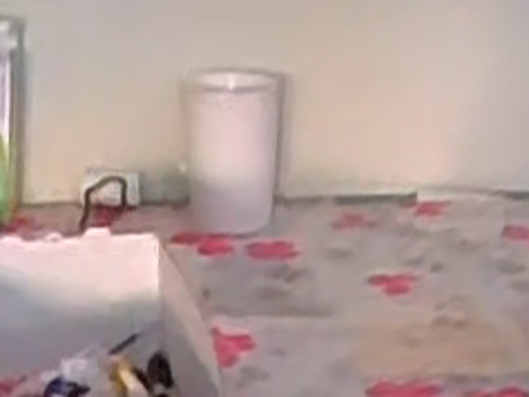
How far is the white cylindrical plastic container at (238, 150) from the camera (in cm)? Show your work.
Opposite edges: (232, 68), (232, 233)
Physical span ≈ 13.6 cm
Span in pixels = 233 − 68 = 165 px
Focal length ≈ 1410 px
Depth = focal length × physical span ÷ span in pixels = 1410 × 13.6 ÷ 165 = 116.2 cm
